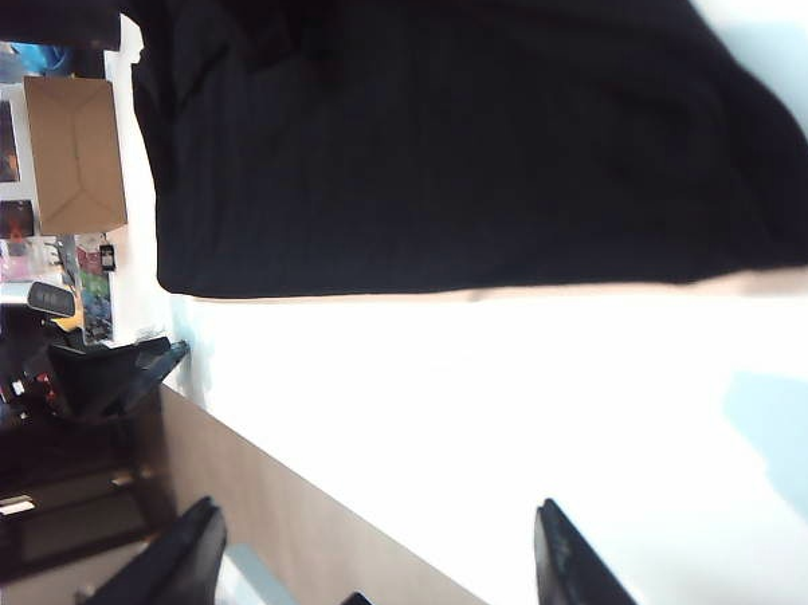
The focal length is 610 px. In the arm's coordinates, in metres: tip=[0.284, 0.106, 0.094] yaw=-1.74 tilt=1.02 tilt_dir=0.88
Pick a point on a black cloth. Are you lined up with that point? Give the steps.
Black cloth: at (363, 128)
Going straight down, the gripper lands at: (671, 432)
Offset right in the image ≈ -0.127 m
Offset up in the image ≈ 0.080 m
Image right, in the arm's axes = (cos(yaw), sin(yaw)) = (cos(-1.74), sin(-1.74)) = (-0.168, -0.986)
Image up, in the arm's axes = (-sin(yaw), cos(yaw)) = (0.986, -0.168)
Move = offset right × image right + offset up × image up = -0.127 × (-0.168, -0.986) + 0.080 × (0.986, -0.168) = (0.100, 0.112) m
New position = tip + move = (0.284, 0.106) + (0.100, 0.112) = (0.384, 0.218) m
Length of the move = √(0.100² + 0.112²) = 0.150 m
Lined up (within 0.02 m)? 0.150 ≥ 0.02, so no
